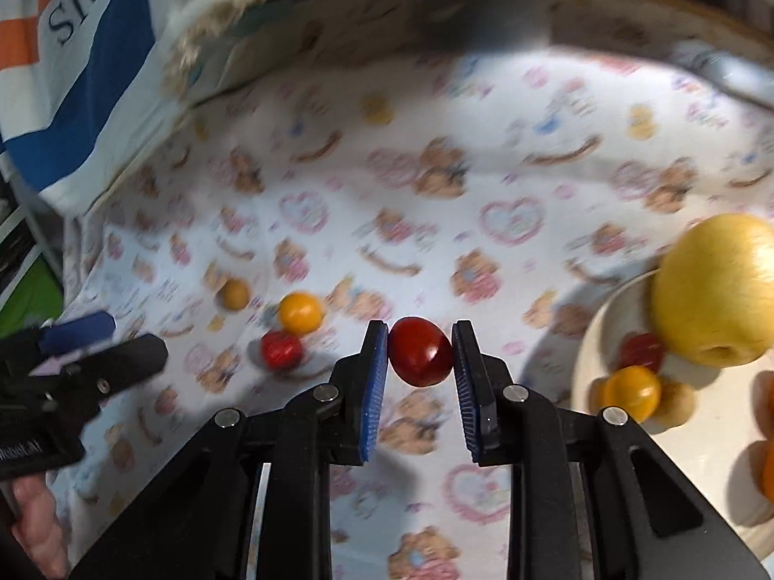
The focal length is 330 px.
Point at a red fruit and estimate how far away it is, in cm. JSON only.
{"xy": [420, 351], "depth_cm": 11.1}
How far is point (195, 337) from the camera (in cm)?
20.1
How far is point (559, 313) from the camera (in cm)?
19.0
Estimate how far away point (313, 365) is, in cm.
18.2
